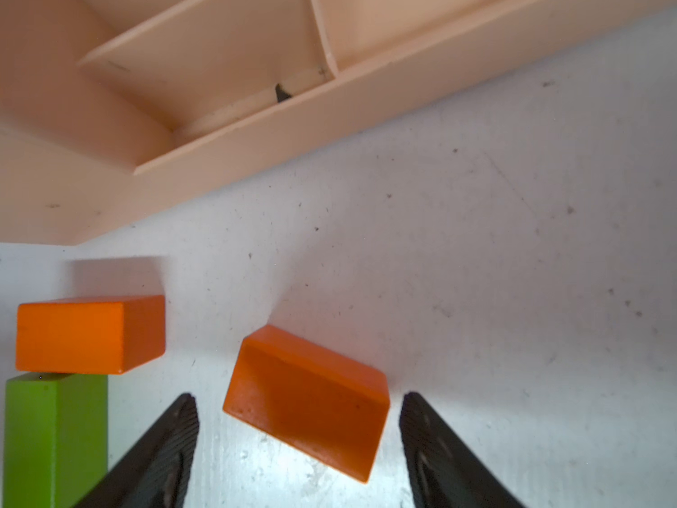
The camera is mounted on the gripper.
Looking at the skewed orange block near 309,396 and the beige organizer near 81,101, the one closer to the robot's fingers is the skewed orange block.
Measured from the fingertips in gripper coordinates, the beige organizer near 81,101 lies 2.9 inches to the left, 3.2 inches up and 1.8 inches forward.
